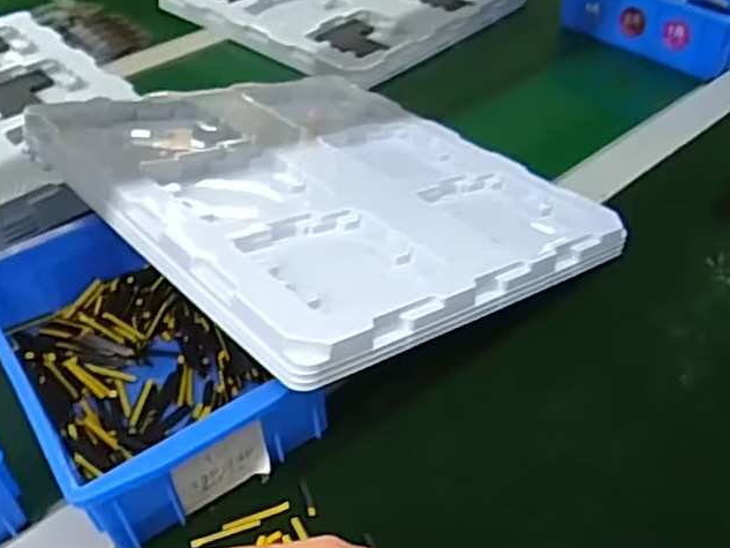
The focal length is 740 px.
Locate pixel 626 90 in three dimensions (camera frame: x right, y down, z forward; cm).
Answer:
(29.6, -20.7, 82.9)

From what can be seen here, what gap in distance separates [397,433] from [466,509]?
59mm

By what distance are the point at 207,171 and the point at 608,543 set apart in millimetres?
329

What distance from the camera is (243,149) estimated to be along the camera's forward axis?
1.710 ft

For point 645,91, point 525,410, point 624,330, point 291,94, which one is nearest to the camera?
point 525,410

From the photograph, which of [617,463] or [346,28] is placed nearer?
[617,463]

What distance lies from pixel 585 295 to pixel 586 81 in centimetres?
45.7

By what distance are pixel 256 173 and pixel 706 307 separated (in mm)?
313

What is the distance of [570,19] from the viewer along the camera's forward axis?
81.2 cm

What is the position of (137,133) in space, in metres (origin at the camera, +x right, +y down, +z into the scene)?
(-0.159, -0.098, 0.524)

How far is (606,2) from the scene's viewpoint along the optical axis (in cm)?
77.8

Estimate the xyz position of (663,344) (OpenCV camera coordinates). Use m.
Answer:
(0.185, 0.044, 0.449)

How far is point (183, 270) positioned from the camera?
38.9cm

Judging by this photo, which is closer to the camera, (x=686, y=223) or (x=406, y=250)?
(x=406, y=250)

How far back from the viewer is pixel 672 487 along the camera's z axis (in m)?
0.366

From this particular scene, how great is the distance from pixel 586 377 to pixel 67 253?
0.329 m

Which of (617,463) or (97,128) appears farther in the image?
(97,128)

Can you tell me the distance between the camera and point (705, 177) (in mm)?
570

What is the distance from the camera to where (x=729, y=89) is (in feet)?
2.315

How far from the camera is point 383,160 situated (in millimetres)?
534

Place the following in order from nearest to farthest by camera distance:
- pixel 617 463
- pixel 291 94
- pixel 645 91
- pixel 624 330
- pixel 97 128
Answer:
pixel 617 463
pixel 624 330
pixel 97 128
pixel 291 94
pixel 645 91

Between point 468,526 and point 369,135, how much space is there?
0.335 meters

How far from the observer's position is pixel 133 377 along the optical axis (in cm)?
44.1
